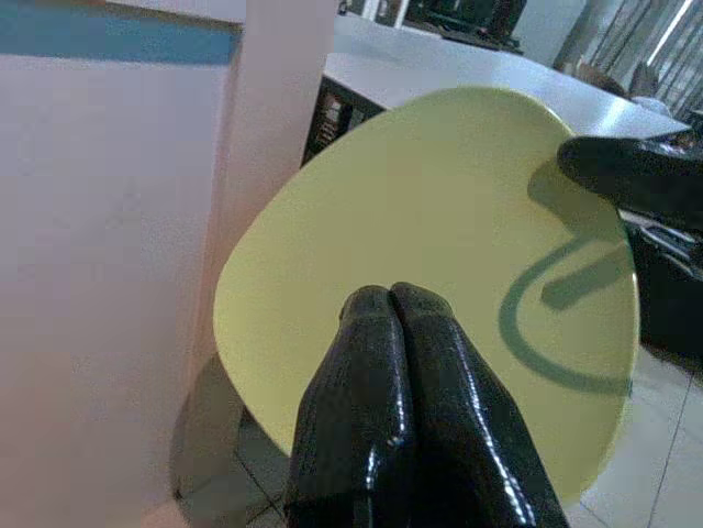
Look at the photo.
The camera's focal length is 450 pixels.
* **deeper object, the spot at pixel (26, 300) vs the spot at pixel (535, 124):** the spot at pixel (26, 300)
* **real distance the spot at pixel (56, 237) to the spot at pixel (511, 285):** 0.347 m
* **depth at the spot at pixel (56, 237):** 0.358 m
